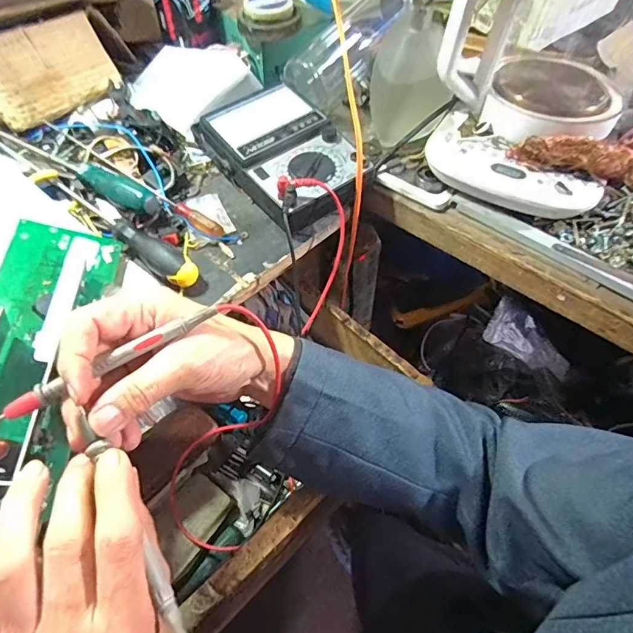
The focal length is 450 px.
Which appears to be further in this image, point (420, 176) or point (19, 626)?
point (420, 176)

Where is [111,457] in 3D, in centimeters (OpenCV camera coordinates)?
(-10.8, 7.5, 23.1)

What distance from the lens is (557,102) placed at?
45.5 cm

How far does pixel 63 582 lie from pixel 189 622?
0.162m

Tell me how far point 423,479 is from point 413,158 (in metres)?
0.337

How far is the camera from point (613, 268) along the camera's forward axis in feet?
1.294

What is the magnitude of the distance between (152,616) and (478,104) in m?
0.501

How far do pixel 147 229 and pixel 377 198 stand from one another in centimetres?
24.1

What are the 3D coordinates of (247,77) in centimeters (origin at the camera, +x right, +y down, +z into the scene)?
(-8.0, -27.7, 52.7)

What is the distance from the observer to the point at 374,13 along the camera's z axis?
21.99 inches

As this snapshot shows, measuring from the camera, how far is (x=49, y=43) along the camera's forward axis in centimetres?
48.8

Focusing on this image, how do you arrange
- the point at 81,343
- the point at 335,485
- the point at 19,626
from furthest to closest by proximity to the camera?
1. the point at 335,485
2. the point at 81,343
3. the point at 19,626

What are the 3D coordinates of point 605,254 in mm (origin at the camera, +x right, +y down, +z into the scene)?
(255, -54, 403)

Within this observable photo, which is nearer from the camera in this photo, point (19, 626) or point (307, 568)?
point (19, 626)

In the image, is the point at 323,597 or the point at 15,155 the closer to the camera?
the point at 15,155

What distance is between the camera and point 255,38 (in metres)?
0.514

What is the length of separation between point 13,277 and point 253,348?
8.73 inches

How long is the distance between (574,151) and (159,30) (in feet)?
1.675

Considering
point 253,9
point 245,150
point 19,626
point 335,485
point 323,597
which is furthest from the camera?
point 323,597

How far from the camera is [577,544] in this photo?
282 millimetres

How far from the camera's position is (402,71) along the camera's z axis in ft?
1.498

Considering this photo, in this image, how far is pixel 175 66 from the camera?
55.0 centimetres

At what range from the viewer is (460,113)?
464 millimetres
